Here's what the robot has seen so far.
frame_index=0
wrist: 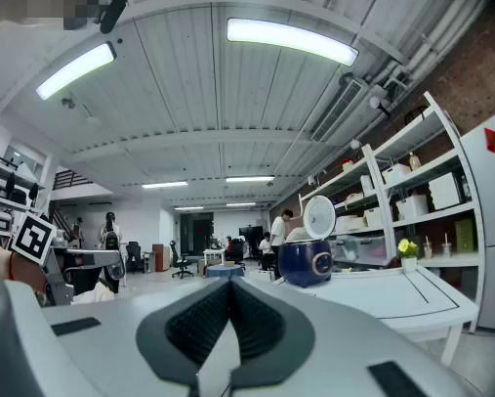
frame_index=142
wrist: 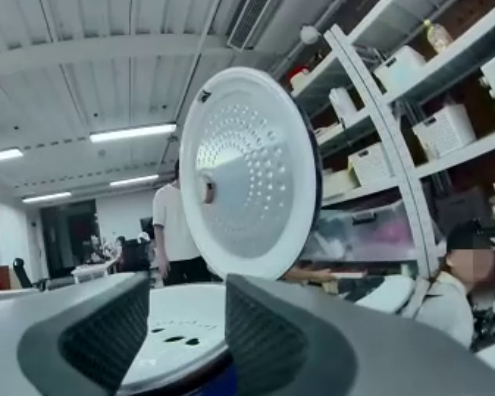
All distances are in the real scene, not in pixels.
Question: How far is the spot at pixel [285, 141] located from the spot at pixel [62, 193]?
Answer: 532 centimeters.

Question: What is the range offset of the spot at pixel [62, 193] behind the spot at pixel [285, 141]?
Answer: 352 centimeters.

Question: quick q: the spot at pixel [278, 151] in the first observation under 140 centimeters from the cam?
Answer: No.

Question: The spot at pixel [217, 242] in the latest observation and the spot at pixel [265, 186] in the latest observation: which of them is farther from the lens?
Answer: The spot at pixel [217, 242] in the latest observation.

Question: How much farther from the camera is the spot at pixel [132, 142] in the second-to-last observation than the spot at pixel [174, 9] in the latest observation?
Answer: 70 centimeters.

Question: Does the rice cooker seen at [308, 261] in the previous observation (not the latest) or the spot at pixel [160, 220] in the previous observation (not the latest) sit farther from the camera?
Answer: The spot at pixel [160, 220] in the previous observation (not the latest).

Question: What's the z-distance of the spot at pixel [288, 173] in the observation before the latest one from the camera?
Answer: 442 centimeters.

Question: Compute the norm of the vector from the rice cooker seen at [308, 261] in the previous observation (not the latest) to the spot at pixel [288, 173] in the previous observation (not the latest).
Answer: 403 centimeters.

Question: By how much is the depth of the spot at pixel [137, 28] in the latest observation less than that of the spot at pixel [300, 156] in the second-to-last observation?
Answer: 206 centimeters.

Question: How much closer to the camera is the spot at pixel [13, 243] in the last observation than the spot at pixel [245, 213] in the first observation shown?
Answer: 311 centimeters.

